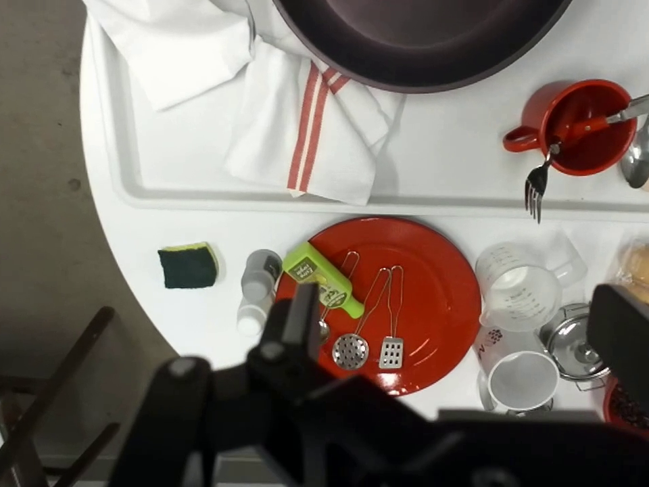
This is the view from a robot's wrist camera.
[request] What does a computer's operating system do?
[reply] It manages the hardware and lets other programs run.
[request] How far does the point at column 57, row 231 lie from the point of view of this shot (mm)? Roughly is fine.
[reply] 1467 mm.
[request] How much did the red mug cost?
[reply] I can't tell its price from a photo.
[request] In terms of distance from the camera, does the point at column 78, row 297 exceed the white tray located at column 209, row 203? (Y/N)
[reply] Y.
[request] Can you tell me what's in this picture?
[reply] It's a view from above of a white table holding cloths, a dark pan, a red plate with small utensils and a green bottle, several cups and a sponge, with dark gripper parts at the bottom.
[request] Estimate how far from the lens the sponge located at column 188, row 266 is. In mm, please. Roughly is fine.
[reply] 622 mm.
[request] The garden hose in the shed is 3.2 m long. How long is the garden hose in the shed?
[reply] 3.2 m
[request] How far away does the red plate located at column 433, row 291 sit from the point where this was shot (mm)? Roughly is fine.
[reply] 593 mm.
